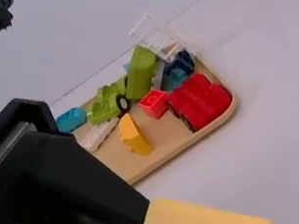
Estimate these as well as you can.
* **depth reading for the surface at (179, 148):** 0.445 m
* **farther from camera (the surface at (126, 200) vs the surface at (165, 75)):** The surface at (165, 75)
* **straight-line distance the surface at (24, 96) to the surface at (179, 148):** 0.431 m
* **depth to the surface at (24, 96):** 0.769 m
